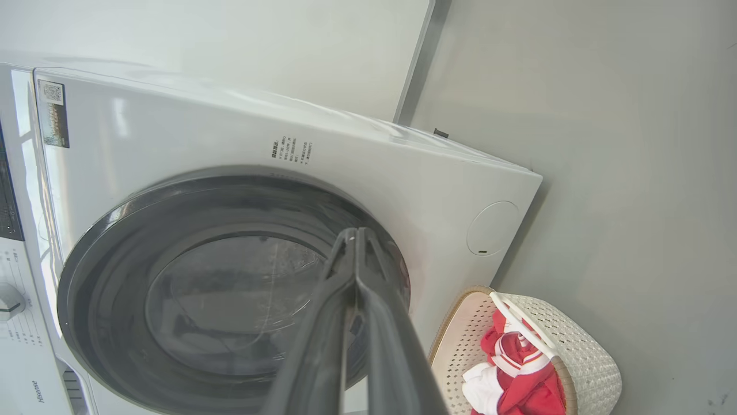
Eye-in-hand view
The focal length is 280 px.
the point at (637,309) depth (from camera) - 37.1 cm
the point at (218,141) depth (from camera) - 33.8 cm
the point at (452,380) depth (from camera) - 55.9 cm
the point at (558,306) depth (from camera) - 47.5 cm
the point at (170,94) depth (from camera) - 30.8 cm
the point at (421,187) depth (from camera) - 44.0 cm
